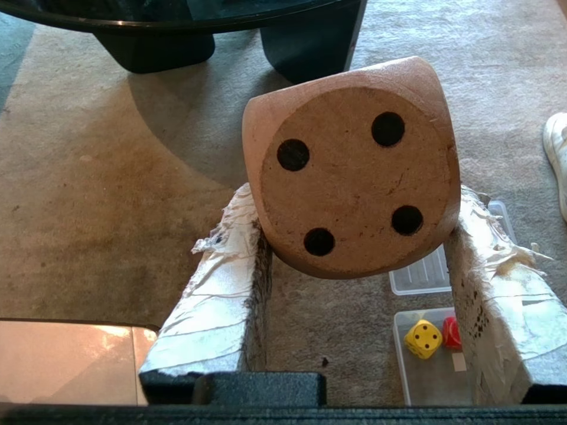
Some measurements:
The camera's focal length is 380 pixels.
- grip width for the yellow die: 5 cm
